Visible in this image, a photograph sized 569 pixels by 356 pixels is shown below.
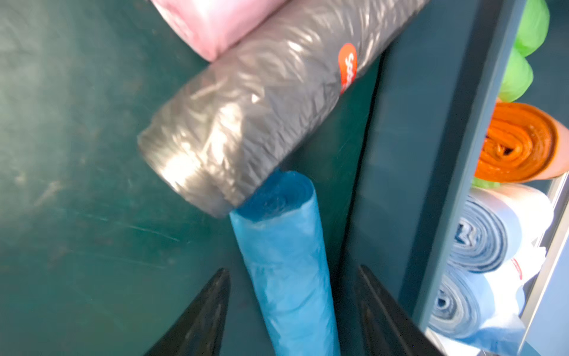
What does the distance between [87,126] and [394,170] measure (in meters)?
0.158

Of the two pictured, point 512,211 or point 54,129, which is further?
point 512,211

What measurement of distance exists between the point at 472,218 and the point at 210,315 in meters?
0.150

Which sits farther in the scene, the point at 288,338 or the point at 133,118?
the point at 288,338

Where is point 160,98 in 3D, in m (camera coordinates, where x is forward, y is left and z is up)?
(0.087, 0.053, 0.030)

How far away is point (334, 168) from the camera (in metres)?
0.149

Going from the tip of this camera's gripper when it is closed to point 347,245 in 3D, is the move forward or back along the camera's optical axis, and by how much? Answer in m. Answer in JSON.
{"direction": "forward", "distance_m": 0.074}

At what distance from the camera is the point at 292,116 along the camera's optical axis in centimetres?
7.5

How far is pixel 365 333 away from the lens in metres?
0.087

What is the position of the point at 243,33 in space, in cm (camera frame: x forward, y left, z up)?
(7.2, 1.4, 4.6)

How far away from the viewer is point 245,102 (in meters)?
0.068

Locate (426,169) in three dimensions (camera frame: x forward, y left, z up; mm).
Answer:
(109, -79, 1)

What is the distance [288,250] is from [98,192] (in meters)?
0.084

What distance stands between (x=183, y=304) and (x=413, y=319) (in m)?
0.126

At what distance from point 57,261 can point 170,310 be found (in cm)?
5.5

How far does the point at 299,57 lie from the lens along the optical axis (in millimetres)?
75

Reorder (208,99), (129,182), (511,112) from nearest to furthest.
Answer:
1. (208,99)
2. (129,182)
3. (511,112)

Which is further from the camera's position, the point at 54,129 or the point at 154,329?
the point at 154,329

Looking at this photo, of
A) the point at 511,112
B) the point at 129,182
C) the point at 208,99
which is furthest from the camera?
the point at 511,112

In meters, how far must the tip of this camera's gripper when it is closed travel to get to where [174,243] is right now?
0.063

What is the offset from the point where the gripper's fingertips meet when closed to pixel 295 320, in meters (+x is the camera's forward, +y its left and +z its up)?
(0.013, -0.002, -0.024)

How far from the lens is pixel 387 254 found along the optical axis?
0.423 feet

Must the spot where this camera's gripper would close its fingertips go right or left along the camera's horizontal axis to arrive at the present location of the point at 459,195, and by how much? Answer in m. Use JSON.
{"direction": "right", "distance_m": 0.075}

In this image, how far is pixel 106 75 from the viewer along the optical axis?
0.251 feet

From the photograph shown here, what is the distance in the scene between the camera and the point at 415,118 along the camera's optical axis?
119 mm

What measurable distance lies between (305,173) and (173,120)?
0.089 metres

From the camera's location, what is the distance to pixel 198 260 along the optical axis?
0.111m
